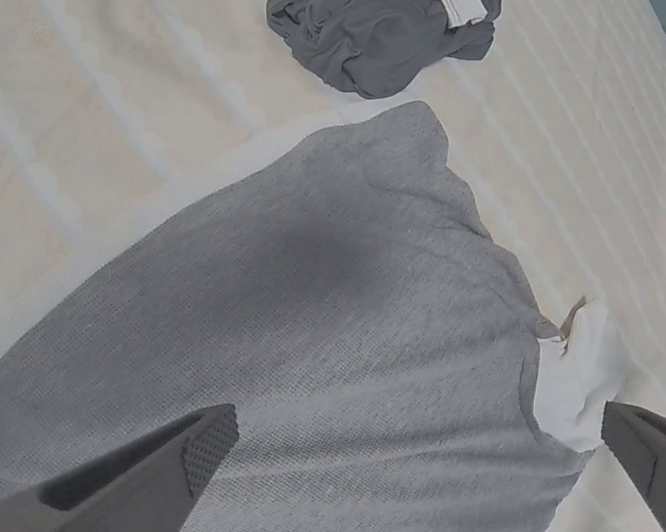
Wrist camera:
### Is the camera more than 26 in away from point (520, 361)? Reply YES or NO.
NO

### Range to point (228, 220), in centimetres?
29.1 cm

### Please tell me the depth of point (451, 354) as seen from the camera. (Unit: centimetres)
36.2 cm

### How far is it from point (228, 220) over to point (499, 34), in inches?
16.3 in

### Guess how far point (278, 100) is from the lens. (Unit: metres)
0.315 m

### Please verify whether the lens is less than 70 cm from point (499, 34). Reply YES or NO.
YES

